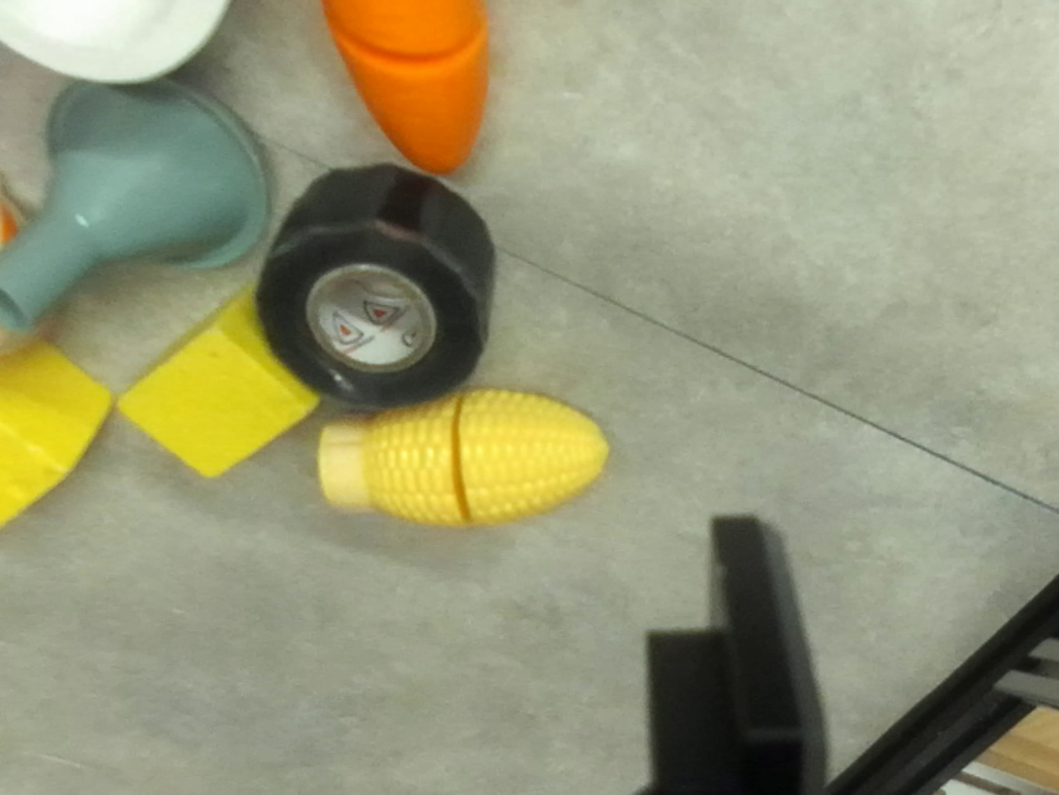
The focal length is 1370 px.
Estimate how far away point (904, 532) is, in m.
0.425
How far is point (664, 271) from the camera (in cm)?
36.3
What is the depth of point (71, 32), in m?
0.286
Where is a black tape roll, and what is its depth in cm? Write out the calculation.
Pixel: (381, 262)
Edge pixels: (342, 400), (418, 173)
Apparent span = √((418 − 342)² + (400 − 173)²) = 239 px
Real span ≈ 6.2 cm
Depth = focal length × real span / apparent span = 1370 × 6.2 / 239 = 35.5 cm
